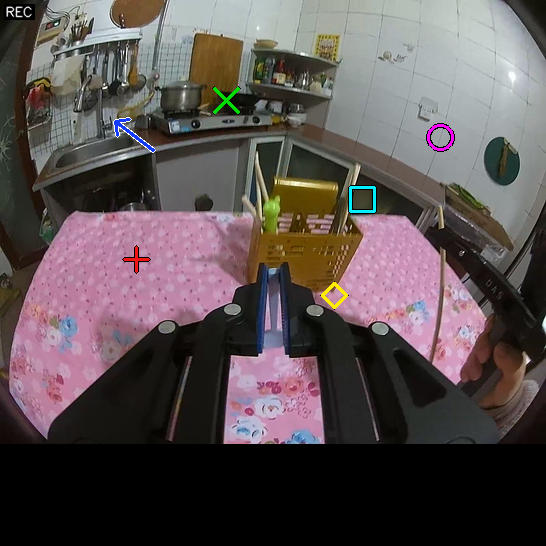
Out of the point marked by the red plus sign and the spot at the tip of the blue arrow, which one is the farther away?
The more distant is the spot at the tip of the blue arrow.

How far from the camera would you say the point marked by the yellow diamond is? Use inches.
Approximately 13.7 inches.

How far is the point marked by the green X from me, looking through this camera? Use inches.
That's 47.9 inches.

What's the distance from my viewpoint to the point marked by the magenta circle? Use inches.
Maybe 43.1 inches.

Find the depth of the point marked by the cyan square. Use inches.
Somewhere near 47.5 inches.

